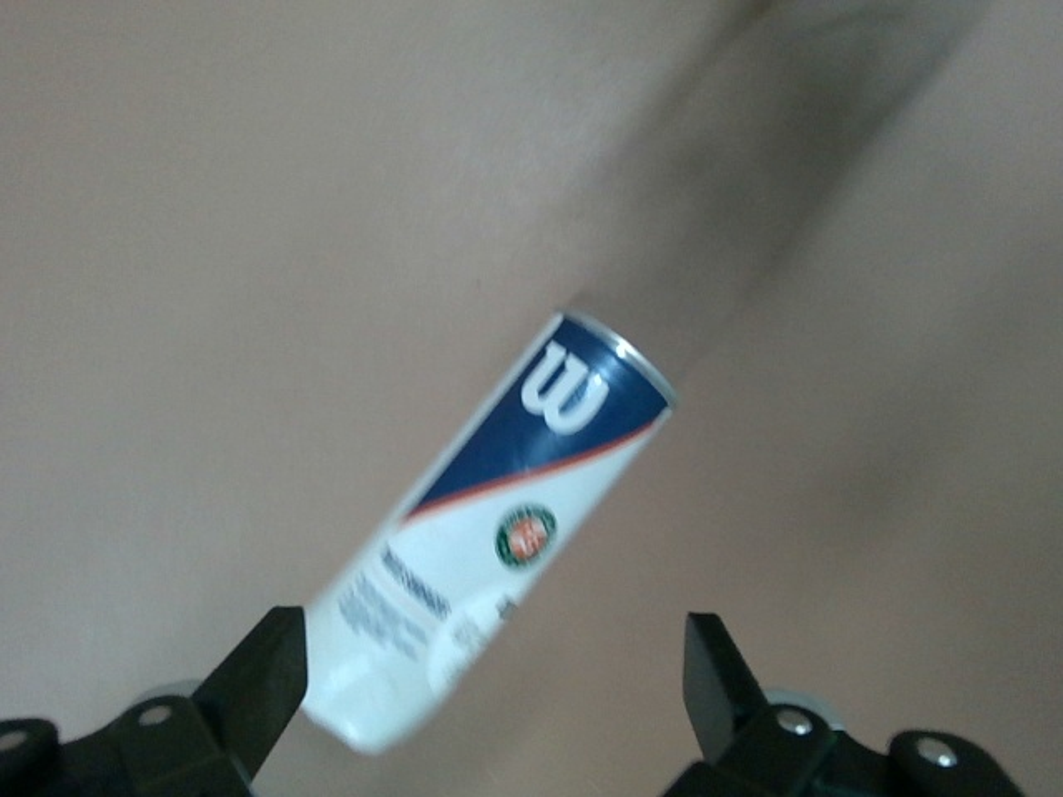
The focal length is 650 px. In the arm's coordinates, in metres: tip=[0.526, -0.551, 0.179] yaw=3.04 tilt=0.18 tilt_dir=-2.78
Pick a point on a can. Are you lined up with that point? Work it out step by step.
Can: pixel (434, 585)
Where the gripper would land: (470, 549)
Gap right in the picture ≈ -0.016 m
Gap up in the picture ≈ -0.015 m
Picture right, in the arm's axes = (cos(yaw), sin(yaw)) = (cos(3.04), sin(3.04)) = (-0.995, 0.101)
Picture up, in the arm's axes = (-sin(yaw), cos(yaw)) = (-0.101, -0.995)
Move = gap right * picture right + gap up * picture up = -0.016 * (-0.995, 0.101) + (-0.015) * (-0.101, -0.995) = (0.017, 0.013) m
Target = tip + move = (0.526, -0.551) + (0.017, 0.013) = (0.543, -0.538) m
Distance to move = sqrt(0.017^2 + 0.013^2) = 0.021 m
Lined up (within 0.02 m)? 0.021 >= 0.02, so no
